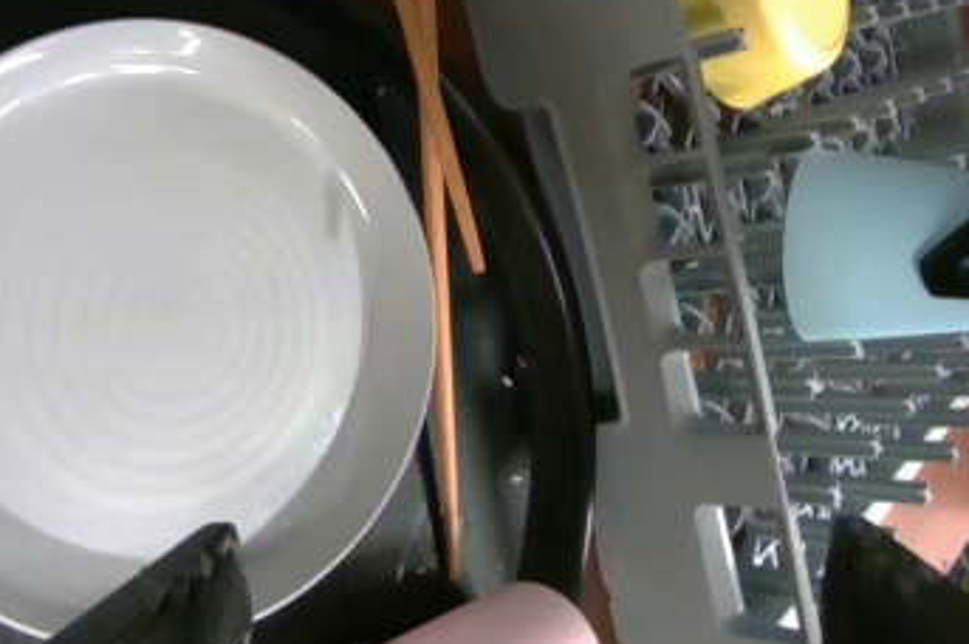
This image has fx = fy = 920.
### need to line the fingers up with the plate at pixel [117, 326], which way, left or right? Tell me briefly.
Left.

